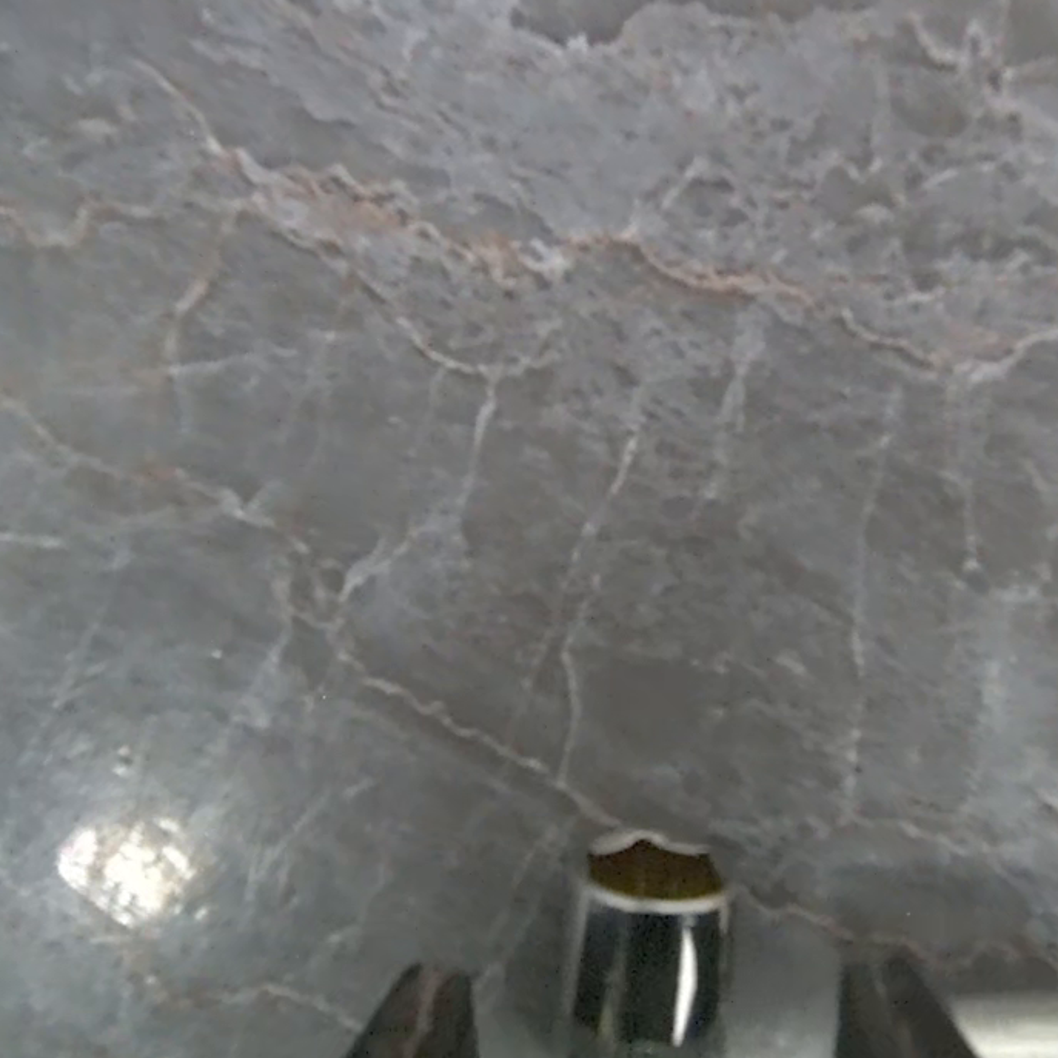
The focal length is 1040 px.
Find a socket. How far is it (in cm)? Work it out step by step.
Pixel: (642, 1044)
Opposite edges: (561, 1013), (727, 1023)
Size in pixels = √((727 − 561)² + (1023 − 1013)²) = 166 px
Actual size ≈ 1.5 cm
Distance from the camera = focal length × actual size / size in pixels = 1040 × 1.5 / 166 = 9.4 cm
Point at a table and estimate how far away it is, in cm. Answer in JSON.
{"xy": [627, 128], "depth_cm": 10.5}
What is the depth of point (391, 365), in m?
0.104
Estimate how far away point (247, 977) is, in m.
0.104
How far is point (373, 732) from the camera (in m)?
0.104
